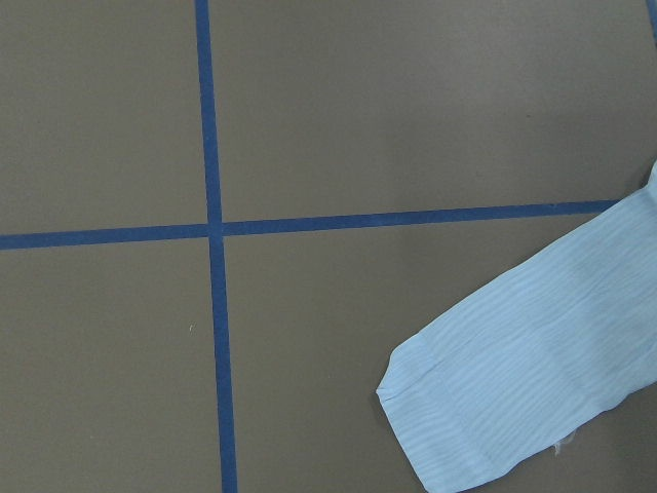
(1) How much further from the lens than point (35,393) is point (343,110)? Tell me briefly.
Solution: Roughly 64 mm.
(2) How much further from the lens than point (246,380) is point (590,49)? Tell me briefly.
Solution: Roughly 87 mm.
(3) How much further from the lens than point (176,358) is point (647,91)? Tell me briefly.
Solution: Roughly 93 mm.
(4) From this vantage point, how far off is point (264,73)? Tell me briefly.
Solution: Around 367 mm.
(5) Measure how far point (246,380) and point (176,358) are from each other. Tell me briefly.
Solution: About 50 mm apart.
